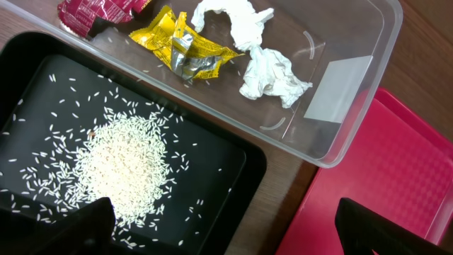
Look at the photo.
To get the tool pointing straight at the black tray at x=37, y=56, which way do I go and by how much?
Approximately 18.3 centimetres to the left and 3.8 centimetres up.

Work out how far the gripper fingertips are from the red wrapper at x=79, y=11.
Roughly 23.2 centimetres.

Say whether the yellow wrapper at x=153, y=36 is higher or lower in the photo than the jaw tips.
The yellow wrapper at x=153, y=36 is higher in the photo.

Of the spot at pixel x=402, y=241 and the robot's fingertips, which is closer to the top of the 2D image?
The robot's fingertips are nearer the top of the 2D image than the spot at pixel x=402, y=241.

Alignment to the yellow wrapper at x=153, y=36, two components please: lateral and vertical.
The offset is 7.9 centimetres to the left and 5.3 centimetres up.

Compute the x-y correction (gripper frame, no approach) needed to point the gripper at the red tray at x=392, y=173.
The in-plane displacement from the gripper axis to the red tray at x=392, y=173 amounts to 27.3 centimetres to the right and 16.1 centimetres down.

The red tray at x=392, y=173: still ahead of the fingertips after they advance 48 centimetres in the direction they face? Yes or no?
no

